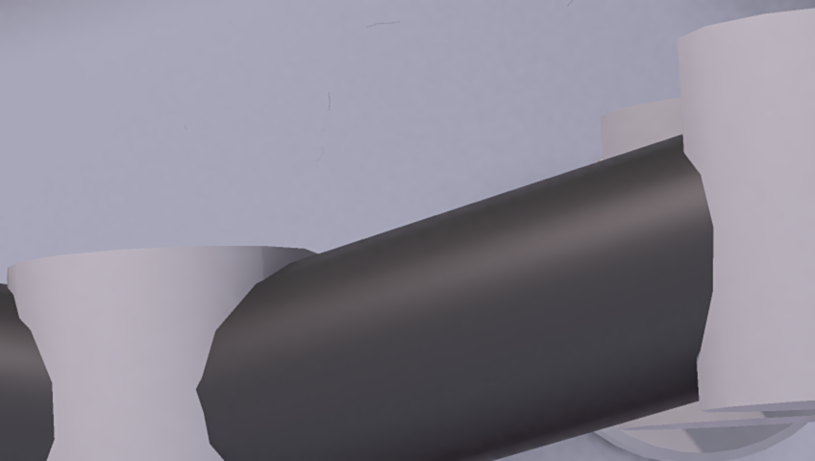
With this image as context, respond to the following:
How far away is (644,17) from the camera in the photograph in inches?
52.53

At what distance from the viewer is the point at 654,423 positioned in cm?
111.1

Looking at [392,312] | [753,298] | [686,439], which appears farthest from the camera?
[686,439]

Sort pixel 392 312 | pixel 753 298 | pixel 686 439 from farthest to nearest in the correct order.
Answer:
pixel 686 439 → pixel 392 312 → pixel 753 298

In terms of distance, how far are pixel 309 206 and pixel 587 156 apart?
0.121 metres

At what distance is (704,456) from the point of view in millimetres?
1284

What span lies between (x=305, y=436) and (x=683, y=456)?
0.318 metres

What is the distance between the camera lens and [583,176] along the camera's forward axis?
3.214ft

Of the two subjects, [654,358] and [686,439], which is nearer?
[654,358]

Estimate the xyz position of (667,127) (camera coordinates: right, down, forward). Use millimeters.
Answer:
(93, -37, 1109)

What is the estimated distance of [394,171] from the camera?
1.323 m

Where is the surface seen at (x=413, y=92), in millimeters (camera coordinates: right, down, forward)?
(3, -59, 1327)

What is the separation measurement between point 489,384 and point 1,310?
17.8 cm

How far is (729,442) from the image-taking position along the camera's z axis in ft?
4.211

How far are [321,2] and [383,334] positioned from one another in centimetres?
36.8

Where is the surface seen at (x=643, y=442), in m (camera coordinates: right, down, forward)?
(0.098, 0.088, 1.282)

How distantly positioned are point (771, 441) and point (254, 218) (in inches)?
9.36

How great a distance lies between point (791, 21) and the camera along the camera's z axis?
92.1cm

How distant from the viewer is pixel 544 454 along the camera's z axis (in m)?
1.315

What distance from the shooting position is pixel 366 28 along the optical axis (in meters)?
1.328

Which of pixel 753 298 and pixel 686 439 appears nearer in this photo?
pixel 753 298

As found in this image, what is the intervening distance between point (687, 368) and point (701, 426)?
0.217 metres

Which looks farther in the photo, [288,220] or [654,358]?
[288,220]
